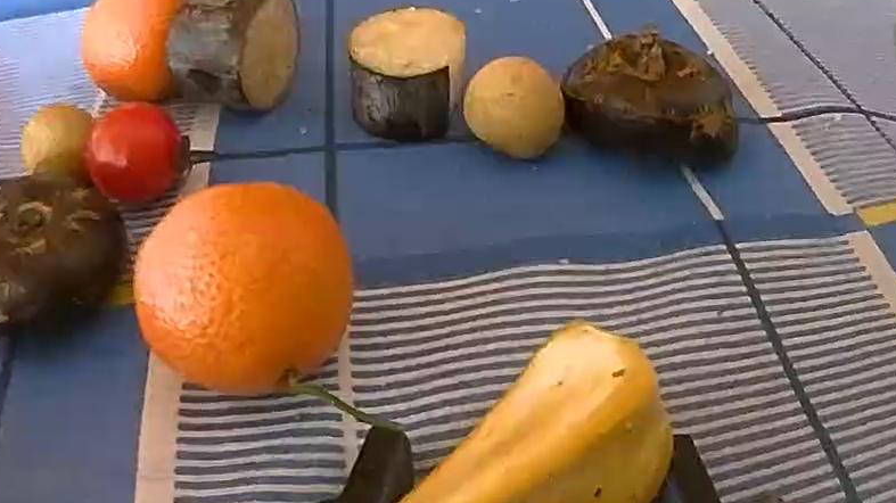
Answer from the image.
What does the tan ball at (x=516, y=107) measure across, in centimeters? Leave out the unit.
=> 2.6
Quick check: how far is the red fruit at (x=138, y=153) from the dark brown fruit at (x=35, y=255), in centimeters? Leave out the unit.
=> 4.1
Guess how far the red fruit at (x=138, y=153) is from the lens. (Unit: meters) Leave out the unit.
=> 0.147
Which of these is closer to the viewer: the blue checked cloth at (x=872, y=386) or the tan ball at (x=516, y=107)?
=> blue checked cloth
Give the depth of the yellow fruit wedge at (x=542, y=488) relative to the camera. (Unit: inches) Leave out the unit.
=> 3.6
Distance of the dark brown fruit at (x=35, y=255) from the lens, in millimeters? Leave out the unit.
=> 115
